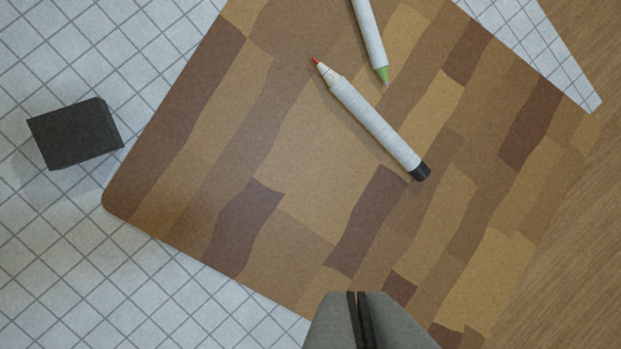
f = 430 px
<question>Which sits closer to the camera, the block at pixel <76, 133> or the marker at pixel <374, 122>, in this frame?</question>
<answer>block</answer>
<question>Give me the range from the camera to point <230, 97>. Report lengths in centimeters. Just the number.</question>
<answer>35.6</answer>
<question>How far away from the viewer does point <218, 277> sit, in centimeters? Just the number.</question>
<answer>36.5</answer>
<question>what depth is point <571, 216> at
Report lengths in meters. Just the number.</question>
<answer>1.212</answer>
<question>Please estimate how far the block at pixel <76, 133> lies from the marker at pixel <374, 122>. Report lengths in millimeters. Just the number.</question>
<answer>229</answer>
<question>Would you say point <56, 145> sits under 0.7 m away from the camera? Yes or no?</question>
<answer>Yes.</answer>
